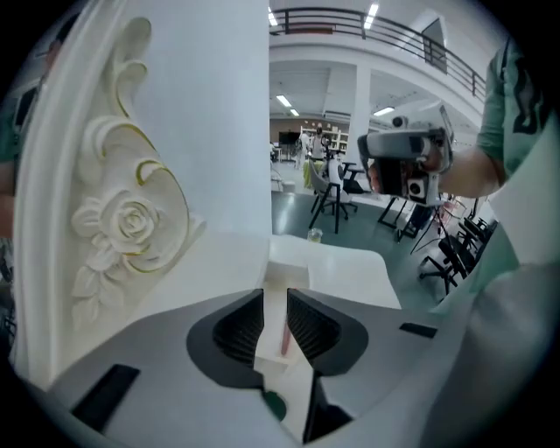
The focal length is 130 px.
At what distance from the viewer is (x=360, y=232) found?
4.557 ft

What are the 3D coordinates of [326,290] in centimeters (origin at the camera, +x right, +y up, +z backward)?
(9.3, -13.0, -23.6)

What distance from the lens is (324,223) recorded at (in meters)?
1.527

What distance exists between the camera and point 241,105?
296 millimetres

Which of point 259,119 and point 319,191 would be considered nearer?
point 259,119

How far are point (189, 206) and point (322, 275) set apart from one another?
0.994 ft

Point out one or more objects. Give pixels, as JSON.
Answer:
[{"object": "thin pink stick", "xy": [285, 338]}]

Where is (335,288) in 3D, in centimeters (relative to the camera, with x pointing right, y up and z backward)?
(11.3, -12.9, -23.8)

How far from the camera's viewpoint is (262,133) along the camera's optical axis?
502mm

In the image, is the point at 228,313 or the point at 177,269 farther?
the point at 177,269

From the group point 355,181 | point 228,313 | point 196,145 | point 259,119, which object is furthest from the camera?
point 355,181

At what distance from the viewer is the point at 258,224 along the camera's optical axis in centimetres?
64.3

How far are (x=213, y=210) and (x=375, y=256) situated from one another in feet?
1.411

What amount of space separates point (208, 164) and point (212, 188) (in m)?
0.055

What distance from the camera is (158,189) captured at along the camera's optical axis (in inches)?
5.09

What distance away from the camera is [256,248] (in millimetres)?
223

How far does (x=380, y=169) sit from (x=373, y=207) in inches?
85.84

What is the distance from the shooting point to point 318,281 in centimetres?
25.3
